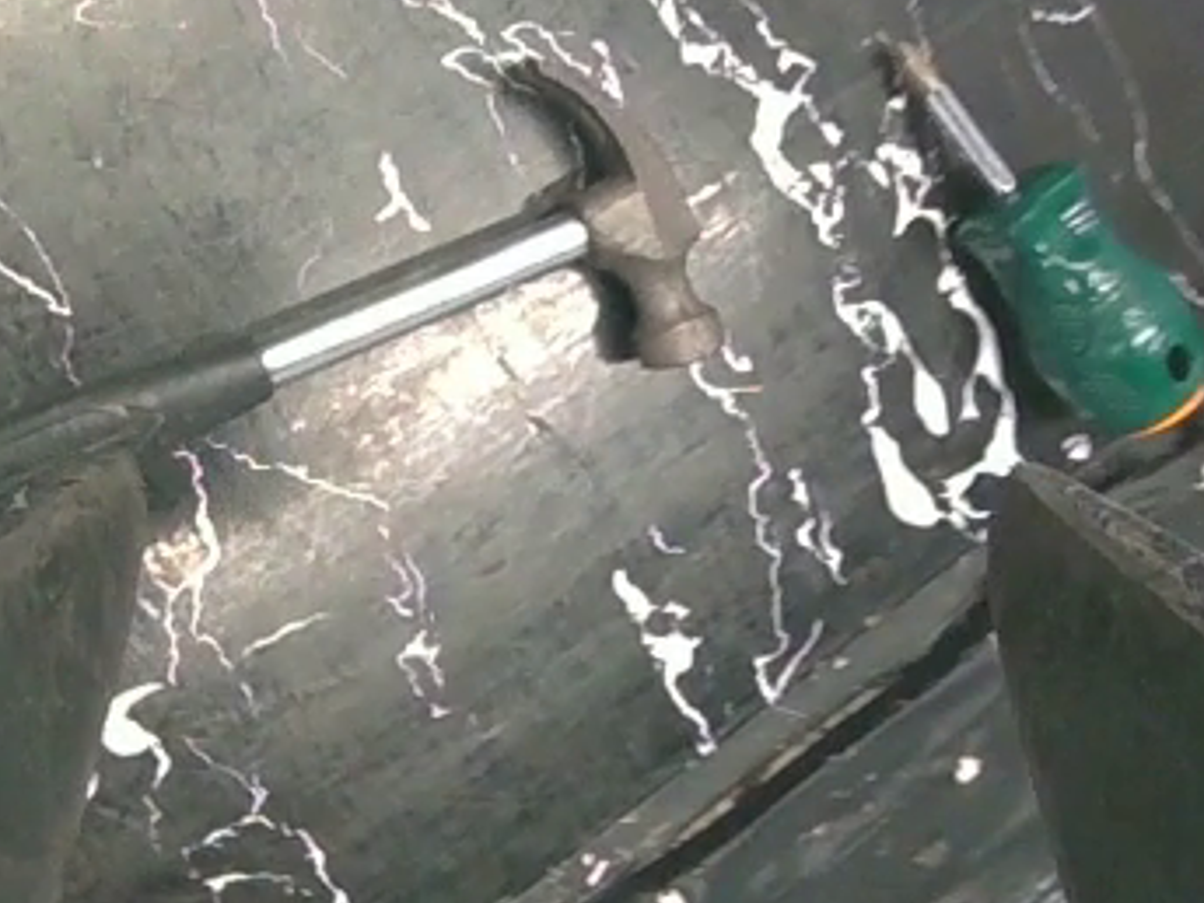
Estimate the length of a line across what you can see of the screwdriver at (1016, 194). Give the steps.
Actual size ≈ 9.6 cm
Edge pixels: (918, 47), (1171, 425)
Size in the image = √((1171 − 918)² + (425 − 47)²) = 455 px
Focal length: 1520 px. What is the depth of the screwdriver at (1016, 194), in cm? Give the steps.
Distance from the camera = focal length × actual size / size in the image = 1520 × 9.6 / 455 = 32.1 cm
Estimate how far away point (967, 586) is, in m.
0.339
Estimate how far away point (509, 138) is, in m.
0.292
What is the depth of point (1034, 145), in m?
0.340
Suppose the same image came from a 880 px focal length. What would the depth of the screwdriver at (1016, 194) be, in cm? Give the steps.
Distance from the camera = focal length × actual size / size in the image = 880 × 9.6 / 455 = 18.6 cm
